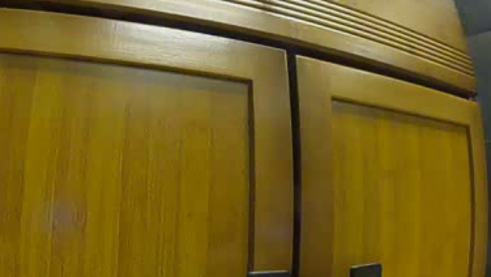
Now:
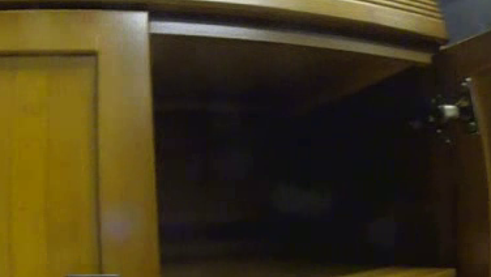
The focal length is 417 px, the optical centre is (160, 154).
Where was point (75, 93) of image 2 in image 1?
[234, 116]
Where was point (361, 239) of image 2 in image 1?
hidden
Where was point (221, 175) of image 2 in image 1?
hidden
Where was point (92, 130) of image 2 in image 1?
[247, 148]
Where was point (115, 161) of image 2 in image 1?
[266, 177]
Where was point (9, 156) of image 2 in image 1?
[180, 166]
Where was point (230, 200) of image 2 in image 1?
hidden
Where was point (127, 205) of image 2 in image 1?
[272, 215]
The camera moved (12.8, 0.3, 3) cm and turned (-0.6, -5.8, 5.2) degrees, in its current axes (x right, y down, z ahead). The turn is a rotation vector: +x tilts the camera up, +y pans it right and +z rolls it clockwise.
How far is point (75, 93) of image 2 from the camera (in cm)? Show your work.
In image 1: (234, 116)
Lens distortion: too large to triangulate
Depth by eye ≈ 24.6 cm
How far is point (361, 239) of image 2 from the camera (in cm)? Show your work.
In image 1: hidden, so can't triangulate
Depth by eye ≈ 44.7 cm
